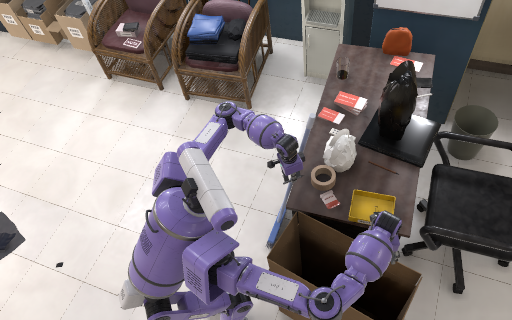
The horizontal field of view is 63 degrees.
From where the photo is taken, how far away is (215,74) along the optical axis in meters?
3.039

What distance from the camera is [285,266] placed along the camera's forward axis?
2.034 m

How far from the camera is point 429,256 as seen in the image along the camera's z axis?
2.417 meters

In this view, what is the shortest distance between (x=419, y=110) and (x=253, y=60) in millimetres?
1403

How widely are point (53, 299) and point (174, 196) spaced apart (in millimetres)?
1670

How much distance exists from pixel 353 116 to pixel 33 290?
2195 mm

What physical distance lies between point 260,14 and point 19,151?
7.080 feet

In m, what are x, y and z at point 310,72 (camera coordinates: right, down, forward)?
(0.436, -0.700, 3.332)

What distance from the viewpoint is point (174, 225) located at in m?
1.319

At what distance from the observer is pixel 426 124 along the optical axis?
6.610ft

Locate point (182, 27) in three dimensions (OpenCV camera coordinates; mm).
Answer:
(-538, -970, 3049)

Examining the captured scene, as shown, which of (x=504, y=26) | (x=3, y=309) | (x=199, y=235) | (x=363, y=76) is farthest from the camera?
(x=504, y=26)

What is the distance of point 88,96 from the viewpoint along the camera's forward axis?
3548mm

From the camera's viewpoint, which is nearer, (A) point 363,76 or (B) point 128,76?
(A) point 363,76

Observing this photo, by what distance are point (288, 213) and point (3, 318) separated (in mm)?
1843

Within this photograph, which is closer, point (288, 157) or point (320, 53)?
point (288, 157)

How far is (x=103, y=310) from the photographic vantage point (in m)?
2.464

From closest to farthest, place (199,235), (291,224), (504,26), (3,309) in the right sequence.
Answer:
(199,235)
(291,224)
(3,309)
(504,26)

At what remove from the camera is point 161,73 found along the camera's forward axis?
141.96 inches

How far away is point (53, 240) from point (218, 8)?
2029 mm

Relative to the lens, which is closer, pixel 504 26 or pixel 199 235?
pixel 199 235

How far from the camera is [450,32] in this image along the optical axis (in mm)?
2361

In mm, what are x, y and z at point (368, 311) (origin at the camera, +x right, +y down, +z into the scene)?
(614, 827, 2275)
